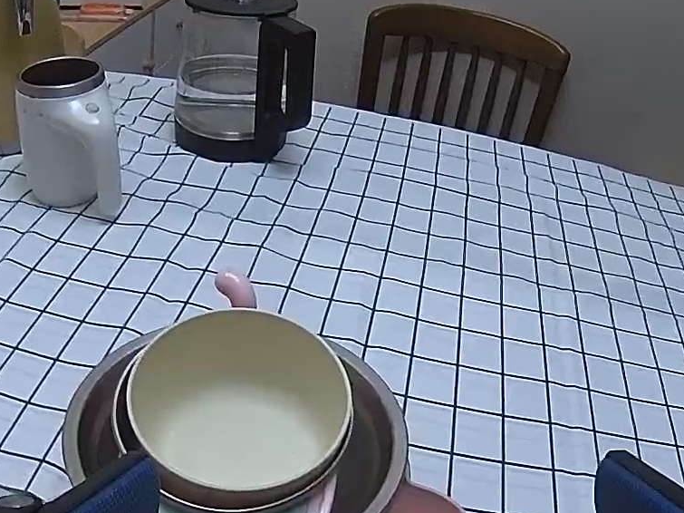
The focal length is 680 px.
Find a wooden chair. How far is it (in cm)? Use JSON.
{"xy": [459, 72], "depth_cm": 148.4}
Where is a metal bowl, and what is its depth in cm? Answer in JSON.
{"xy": [369, 462], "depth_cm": 35.6}
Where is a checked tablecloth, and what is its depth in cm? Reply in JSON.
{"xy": [523, 272], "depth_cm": 67.5}
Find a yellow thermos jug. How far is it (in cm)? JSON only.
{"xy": [6, 54], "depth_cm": 61.4}
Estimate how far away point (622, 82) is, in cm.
146.4
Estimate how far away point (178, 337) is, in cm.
35.0
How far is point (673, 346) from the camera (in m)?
0.621
